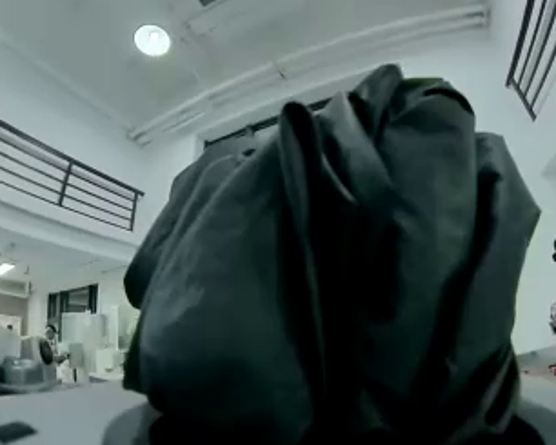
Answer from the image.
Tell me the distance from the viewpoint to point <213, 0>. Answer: Point <213, 0> sits about 2.945 m away.
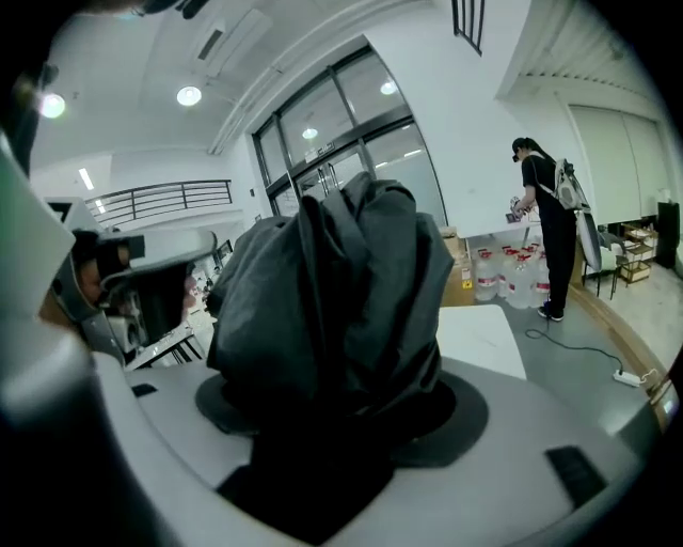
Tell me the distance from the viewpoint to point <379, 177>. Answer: Point <379, 177> sits about 2.425 m away.
